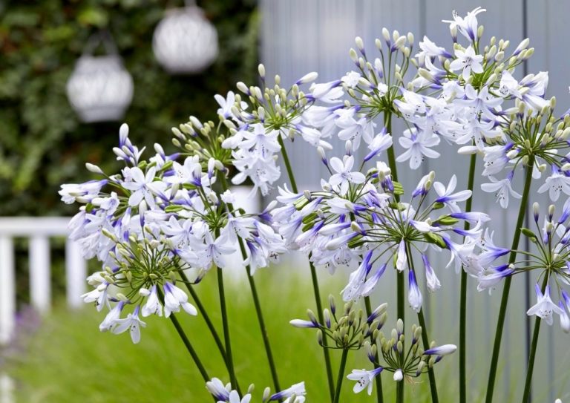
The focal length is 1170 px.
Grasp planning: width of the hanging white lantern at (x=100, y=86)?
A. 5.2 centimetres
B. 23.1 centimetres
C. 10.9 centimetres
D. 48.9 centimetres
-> B
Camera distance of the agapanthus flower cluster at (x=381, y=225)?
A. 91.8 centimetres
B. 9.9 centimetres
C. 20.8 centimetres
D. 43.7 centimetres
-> A
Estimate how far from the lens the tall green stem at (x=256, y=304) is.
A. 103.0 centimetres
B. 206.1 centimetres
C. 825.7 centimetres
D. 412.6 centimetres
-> A
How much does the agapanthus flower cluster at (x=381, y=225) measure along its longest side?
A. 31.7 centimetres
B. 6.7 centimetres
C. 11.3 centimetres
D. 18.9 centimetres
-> D
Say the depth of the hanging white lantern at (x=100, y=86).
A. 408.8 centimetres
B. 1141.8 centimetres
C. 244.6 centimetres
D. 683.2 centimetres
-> A
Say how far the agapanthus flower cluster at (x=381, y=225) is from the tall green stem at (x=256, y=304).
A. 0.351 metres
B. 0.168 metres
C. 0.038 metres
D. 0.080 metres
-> B
